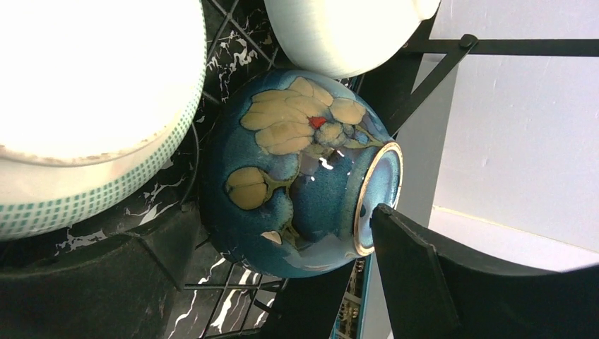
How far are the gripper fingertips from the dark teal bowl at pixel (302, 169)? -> I'd put it at 3 cm.
